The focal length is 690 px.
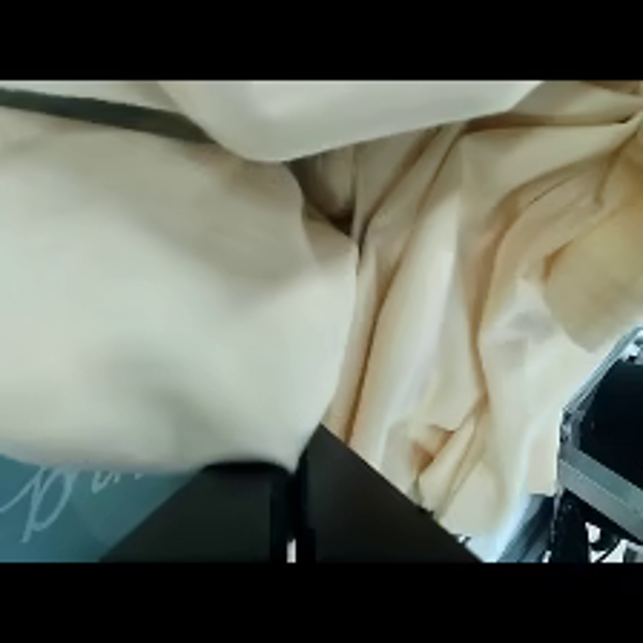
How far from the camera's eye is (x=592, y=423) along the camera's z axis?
0.494 metres

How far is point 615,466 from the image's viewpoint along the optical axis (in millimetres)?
466

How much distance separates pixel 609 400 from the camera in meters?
0.499

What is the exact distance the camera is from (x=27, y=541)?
7.59 inches

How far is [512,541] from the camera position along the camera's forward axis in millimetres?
516

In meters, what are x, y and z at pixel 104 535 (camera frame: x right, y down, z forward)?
(-0.060, 0.063, 0.213)

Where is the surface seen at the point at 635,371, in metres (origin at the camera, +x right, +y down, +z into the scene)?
(0.253, 0.030, 0.520)

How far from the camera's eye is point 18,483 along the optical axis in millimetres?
185

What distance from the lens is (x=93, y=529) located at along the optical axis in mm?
209

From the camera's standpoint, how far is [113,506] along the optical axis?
0.213m

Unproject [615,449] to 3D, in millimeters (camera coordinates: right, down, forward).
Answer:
(217, 80, 474)

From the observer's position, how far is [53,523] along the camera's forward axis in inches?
7.79
